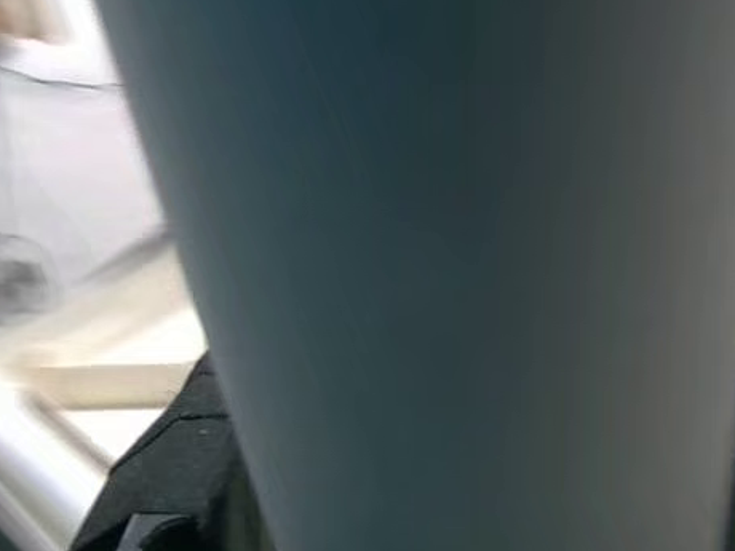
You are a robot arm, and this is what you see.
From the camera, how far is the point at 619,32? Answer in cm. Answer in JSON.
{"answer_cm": 4.3}
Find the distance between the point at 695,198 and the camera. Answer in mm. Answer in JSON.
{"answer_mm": 49}
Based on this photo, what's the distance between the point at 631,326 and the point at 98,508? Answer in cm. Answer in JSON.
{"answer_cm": 5.3}
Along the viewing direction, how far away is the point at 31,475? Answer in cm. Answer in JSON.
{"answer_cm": 36.1}
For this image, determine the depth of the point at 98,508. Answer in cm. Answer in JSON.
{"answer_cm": 6.5}
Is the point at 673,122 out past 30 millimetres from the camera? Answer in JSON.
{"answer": true}
